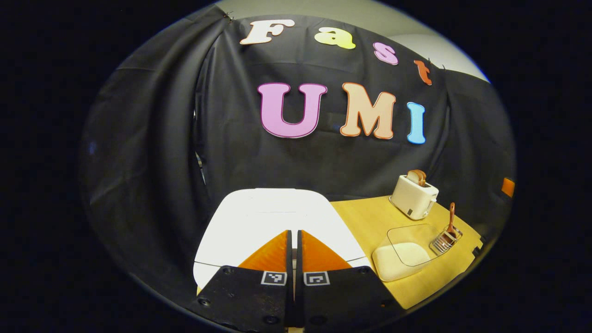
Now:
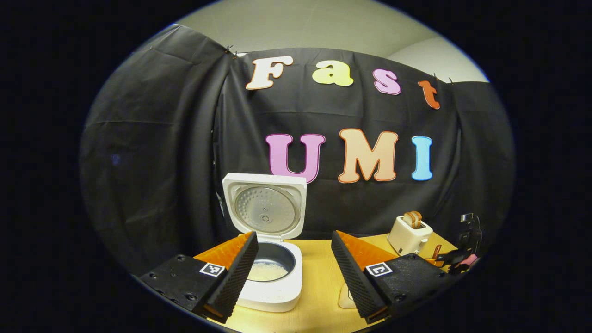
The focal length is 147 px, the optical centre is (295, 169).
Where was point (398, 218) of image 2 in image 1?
[402, 177]
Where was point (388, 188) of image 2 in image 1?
[385, 147]
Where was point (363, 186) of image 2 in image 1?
[362, 142]
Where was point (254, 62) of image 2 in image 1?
[252, 23]
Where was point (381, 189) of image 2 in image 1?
[379, 148]
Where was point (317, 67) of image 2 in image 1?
[319, 31]
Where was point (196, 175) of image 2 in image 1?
[174, 129]
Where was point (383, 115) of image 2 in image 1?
[382, 79]
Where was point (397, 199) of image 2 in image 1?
[393, 160]
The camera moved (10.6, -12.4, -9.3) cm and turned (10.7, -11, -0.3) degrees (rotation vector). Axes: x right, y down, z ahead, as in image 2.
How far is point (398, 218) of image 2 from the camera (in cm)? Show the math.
Match in image 1: (402, 177)
Lens distortion: too large to triangulate
Estimated depth ≈ 54.2 cm
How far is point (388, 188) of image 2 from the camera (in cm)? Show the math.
Match in image 1: (385, 147)
Lens distortion: too large to triangulate
Estimated depth ≈ 67.9 cm
